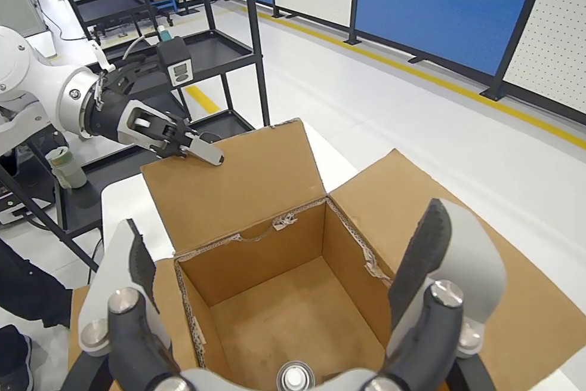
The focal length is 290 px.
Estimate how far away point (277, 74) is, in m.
2.38
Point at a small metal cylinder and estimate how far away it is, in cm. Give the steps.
Position in the image: (296, 377)
Opposite edges: (277, 376), (314, 376)
Size in pixels = 314 - 277 = 37 px
Physical size ≈ 5.4 cm
Depth = focal length * physical size / size in pixels = 290 * 5.4 / 37 = 42.3 cm
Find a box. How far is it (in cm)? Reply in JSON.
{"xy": [277, 272], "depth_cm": 52.3}
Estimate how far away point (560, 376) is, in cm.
38.1
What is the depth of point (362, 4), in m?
2.43
